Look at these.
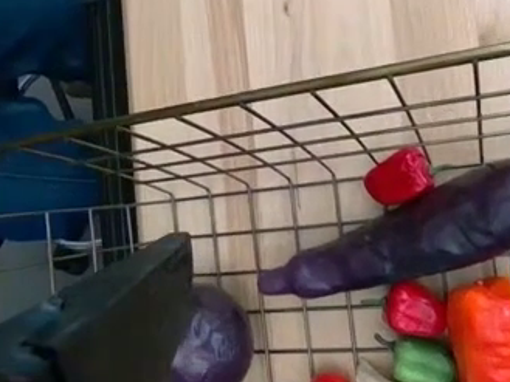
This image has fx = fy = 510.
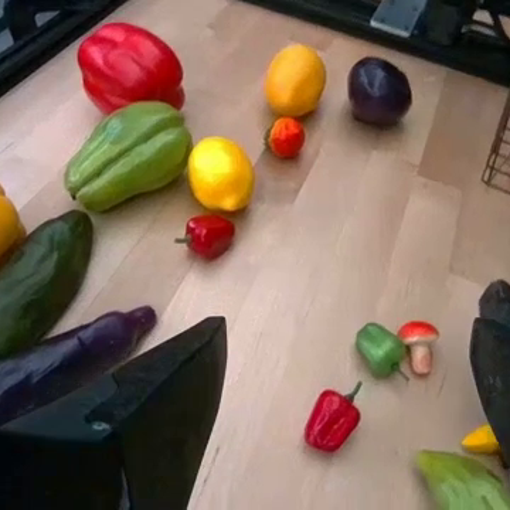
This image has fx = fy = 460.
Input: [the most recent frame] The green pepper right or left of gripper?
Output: left
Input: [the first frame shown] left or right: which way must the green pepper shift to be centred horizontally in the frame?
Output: left
